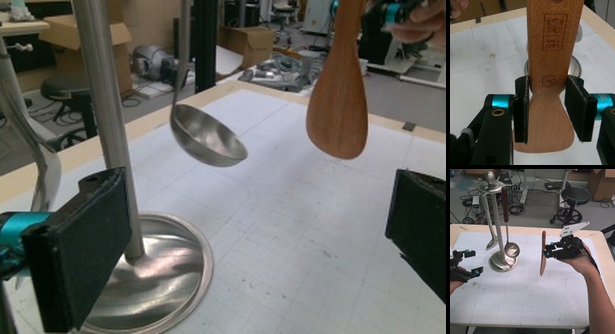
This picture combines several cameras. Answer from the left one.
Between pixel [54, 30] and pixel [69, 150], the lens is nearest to pixel [69, 150].
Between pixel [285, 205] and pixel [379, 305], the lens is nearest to pixel [379, 305].
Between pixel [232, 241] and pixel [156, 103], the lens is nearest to pixel [232, 241].
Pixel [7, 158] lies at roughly 157.9 cm from the camera.
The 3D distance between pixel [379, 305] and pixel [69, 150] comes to 46.6 cm.
